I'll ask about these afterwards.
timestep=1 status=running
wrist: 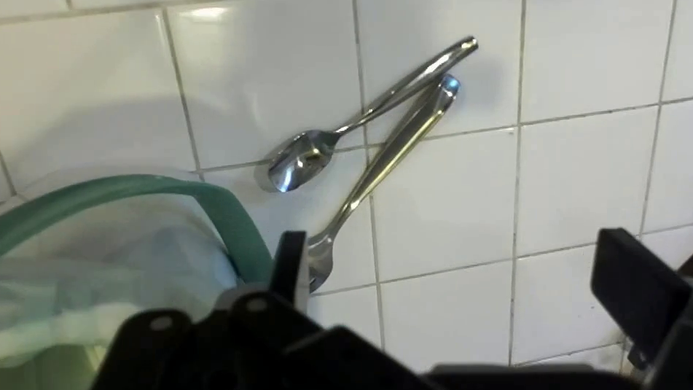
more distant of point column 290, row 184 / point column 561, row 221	Point column 561, row 221
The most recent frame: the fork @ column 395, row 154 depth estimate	36.9 cm
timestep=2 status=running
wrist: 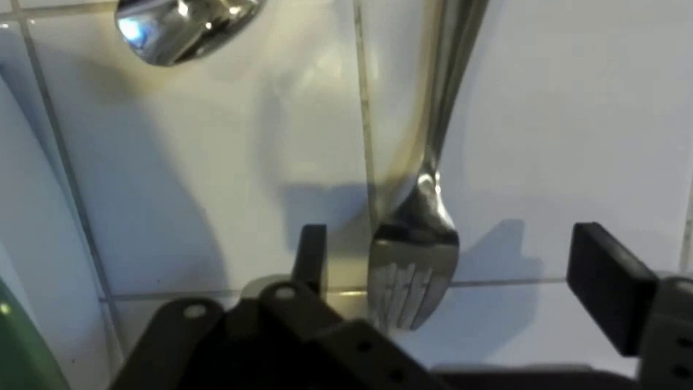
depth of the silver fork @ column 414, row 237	19.1 cm
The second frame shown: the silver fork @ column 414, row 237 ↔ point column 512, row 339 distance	6.6 cm
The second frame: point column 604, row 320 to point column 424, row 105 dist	8.6 cm
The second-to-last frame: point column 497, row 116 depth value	37.2 cm
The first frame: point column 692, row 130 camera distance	40.6 cm
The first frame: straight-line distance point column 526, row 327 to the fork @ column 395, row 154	20.8 cm
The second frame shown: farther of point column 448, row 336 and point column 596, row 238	Point column 448, row 336
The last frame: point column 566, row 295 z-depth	20.6 cm
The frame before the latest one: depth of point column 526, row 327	46.0 cm
